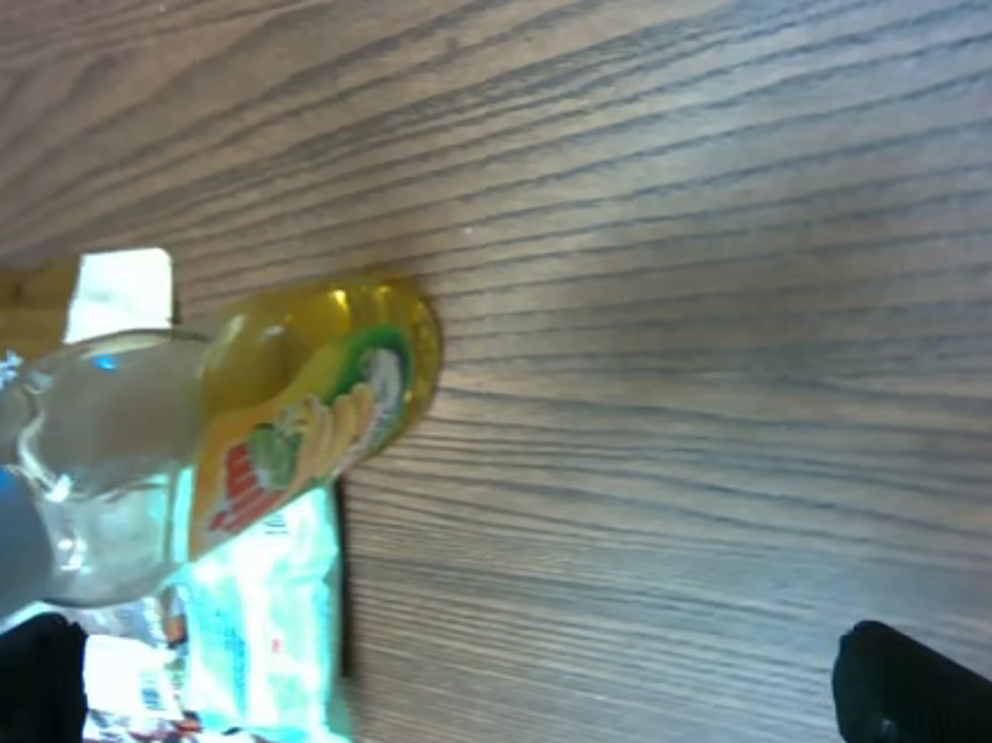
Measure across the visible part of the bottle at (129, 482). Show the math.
Physical span ≈ 5.0 cm
Edge pixels: (50, 355), (180, 564)
Apparent span = √((180 − 50)² + (564 − 355)²) = 246 px
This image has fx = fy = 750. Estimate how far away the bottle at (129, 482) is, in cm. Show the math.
Distance = focal length × physical span ÷ apparent span = 750 × 5.0 ÷ 246 = 15.2 cm
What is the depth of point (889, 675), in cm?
8.3
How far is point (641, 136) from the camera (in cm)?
20.6
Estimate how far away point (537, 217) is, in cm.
22.4
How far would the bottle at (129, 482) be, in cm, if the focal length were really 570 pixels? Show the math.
Distance = focal length × physical span ÷ apparent span = 570 × 5.0 ÷ 246 = 11.6 cm
